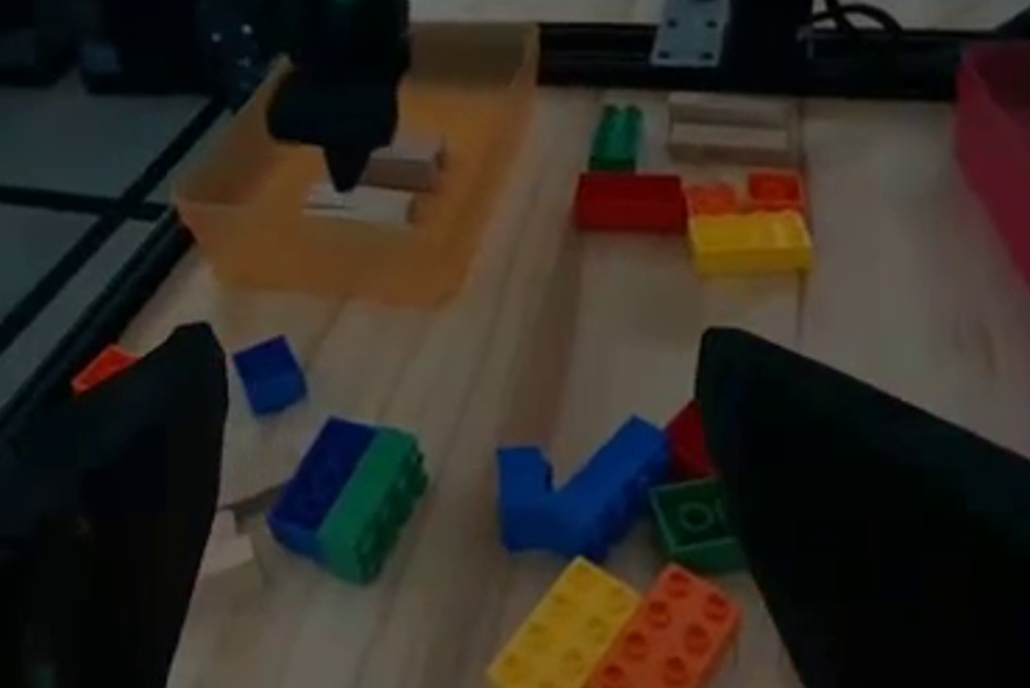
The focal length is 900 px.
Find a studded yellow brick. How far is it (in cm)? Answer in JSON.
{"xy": [541, 669], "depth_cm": 34.1}
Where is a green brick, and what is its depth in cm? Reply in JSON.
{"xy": [697, 536], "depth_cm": 37.7}
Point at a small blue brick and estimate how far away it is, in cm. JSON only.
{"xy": [268, 369], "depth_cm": 48.6}
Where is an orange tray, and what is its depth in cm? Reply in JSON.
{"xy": [274, 249], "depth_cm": 55.5}
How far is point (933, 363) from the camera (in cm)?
45.3
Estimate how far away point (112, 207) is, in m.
2.205
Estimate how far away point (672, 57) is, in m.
0.690
